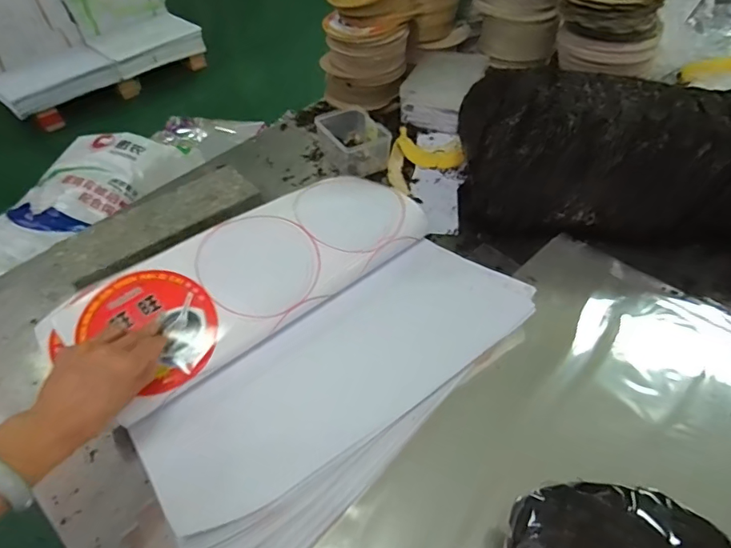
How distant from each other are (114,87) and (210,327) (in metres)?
2.099

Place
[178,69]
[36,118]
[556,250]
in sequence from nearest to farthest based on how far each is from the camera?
[556,250], [36,118], [178,69]

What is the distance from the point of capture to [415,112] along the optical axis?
2.851ft

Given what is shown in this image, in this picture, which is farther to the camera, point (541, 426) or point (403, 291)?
point (403, 291)

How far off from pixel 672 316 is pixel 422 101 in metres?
0.555

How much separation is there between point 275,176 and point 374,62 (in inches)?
10.43

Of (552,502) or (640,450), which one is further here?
(640,450)

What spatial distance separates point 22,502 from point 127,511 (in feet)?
0.403

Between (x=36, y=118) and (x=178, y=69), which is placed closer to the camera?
(x=36, y=118)

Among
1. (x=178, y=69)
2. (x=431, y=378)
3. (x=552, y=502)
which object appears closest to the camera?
(x=552, y=502)

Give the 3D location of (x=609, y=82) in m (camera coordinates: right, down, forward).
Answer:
(0.300, -0.233, 0.609)

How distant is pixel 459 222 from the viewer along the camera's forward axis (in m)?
0.714

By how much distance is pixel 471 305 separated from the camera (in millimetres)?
579

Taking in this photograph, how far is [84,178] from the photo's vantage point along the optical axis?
4.384 feet

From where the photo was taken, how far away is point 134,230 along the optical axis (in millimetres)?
675

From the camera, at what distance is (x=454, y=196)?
75.1 centimetres

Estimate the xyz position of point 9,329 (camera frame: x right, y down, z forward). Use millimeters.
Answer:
(-464, 73, 593)

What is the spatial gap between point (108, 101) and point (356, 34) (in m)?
1.836

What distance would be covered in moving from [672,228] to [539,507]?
0.428m

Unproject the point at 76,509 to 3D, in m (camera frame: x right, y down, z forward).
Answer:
(-0.286, 0.233, 0.440)

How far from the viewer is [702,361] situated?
53.3 cm

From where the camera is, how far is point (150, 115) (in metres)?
2.430

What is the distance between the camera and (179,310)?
0.517m
